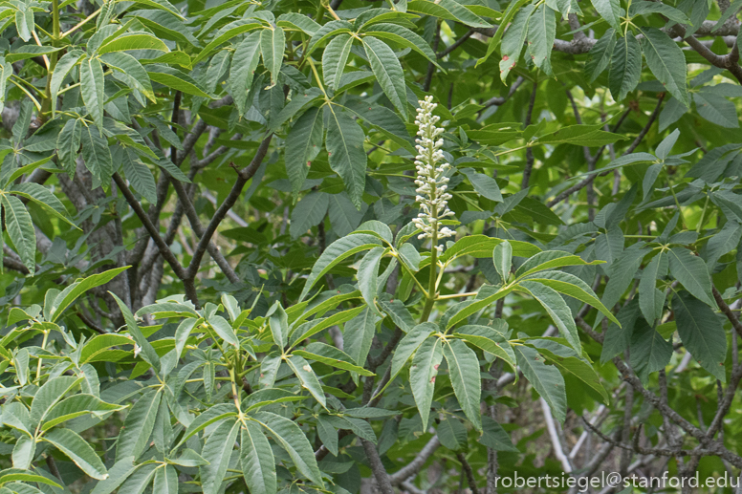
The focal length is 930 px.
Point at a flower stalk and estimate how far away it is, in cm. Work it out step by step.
Pixel: (431, 190)
Endpoints: (425, 320), (427, 96)
Apparent size = sqrt((427 - 425)^2 + (320 - 96)^2) = 224 px
True size: about 21.4 cm
Depth = focal length * true size / apparent size = 930 * 21.4 / 224 = 88.8 cm
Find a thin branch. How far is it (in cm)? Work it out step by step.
Pixel: (229, 203)
Endpoints: (188, 272), (271, 134)
Apparent size = sqrt((271 - 188)^2 + (272 - 134)^2) = 161 px
True size: about 21.5 cm
Depth = focal length * true size / apparent size = 930 * 21.5 / 161 = 124.2 cm
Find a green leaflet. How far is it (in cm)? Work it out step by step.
Pixel: (346, 152)
Endpoints: (335, 108), (360, 207)
Apparent size = sqrt((360 - 335)^2 + (207 - 108)^2) = 102 px
True size: about 11.5 cm
Depth = focal length * true size / apparent size = 930 * 11.5 / 102 = 104.9 cm
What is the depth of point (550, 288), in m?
0.844
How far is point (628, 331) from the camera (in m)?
1.175
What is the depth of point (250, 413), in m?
0.871
